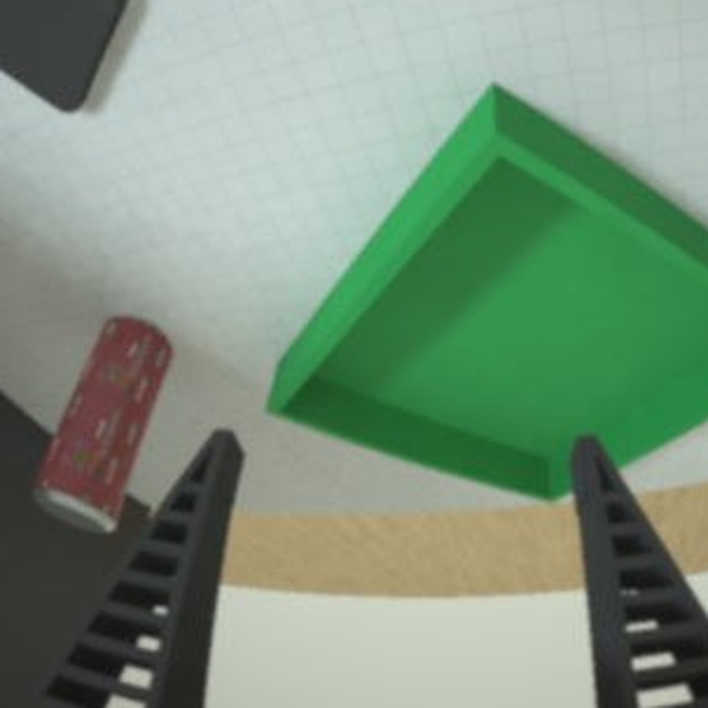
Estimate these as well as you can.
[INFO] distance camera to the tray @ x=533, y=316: 30.7 cm
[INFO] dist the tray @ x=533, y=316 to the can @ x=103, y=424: 25.4 cm
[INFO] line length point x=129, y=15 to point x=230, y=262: 14.4 cm
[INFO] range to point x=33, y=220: 31.5 cm
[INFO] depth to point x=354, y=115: 22.8 cm
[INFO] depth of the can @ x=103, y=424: 32.4 cm
